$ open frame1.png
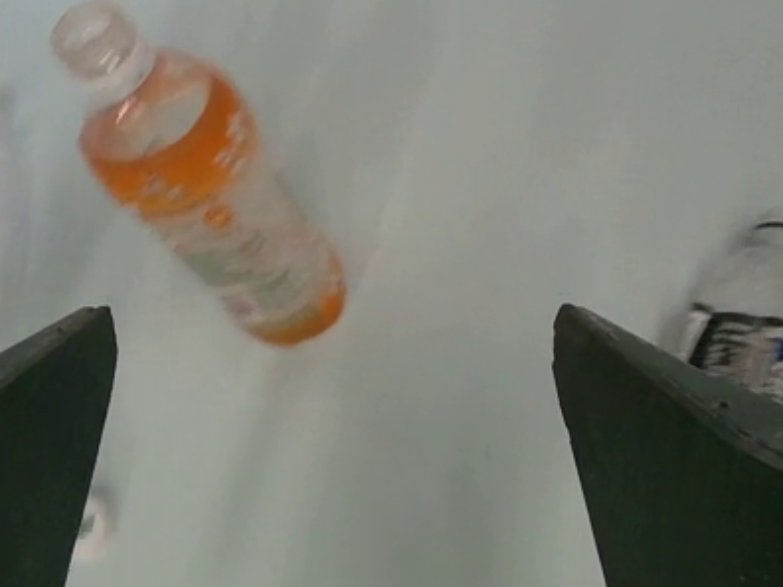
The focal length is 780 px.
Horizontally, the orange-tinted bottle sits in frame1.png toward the left.
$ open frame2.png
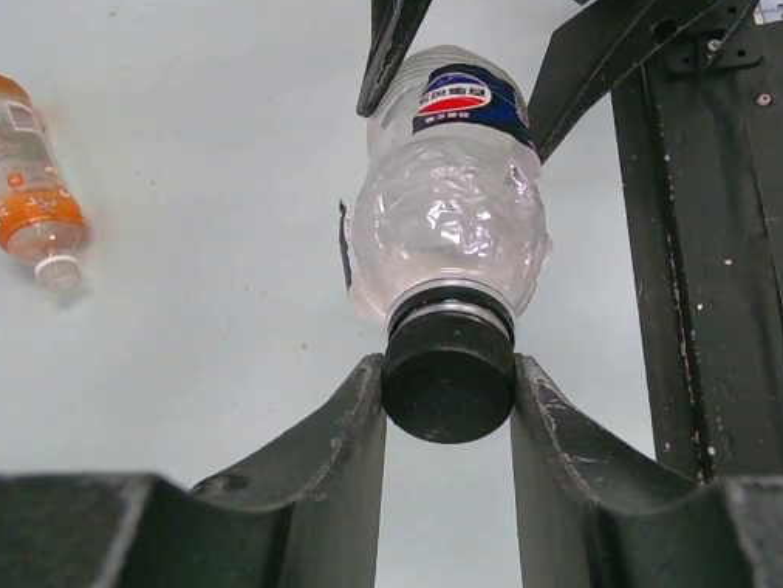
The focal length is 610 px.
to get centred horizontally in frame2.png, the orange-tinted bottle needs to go right.
